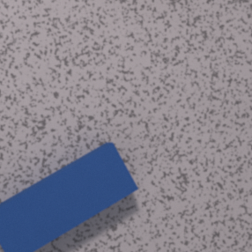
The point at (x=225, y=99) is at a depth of 45.3 centimeters.
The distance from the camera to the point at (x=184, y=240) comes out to 43.8 centimeters.
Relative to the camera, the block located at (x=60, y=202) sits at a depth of 38.5 centimeters.
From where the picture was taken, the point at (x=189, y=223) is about 43.9 centimeters away.
